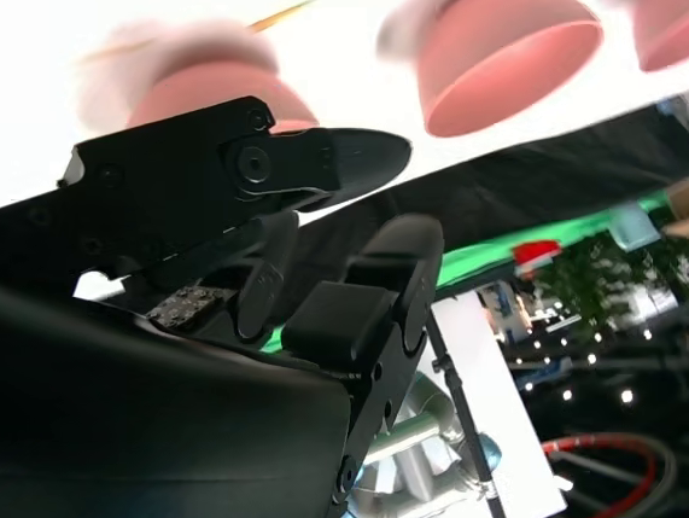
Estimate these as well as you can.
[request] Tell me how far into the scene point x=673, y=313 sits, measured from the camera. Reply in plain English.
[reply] Depth: 4.26 meters.
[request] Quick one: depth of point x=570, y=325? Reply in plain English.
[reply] Point x=570, y=325 sits about 4.51 meters away.
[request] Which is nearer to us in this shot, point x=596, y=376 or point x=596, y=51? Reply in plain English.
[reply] Point x=596, y=51, by the look of it.
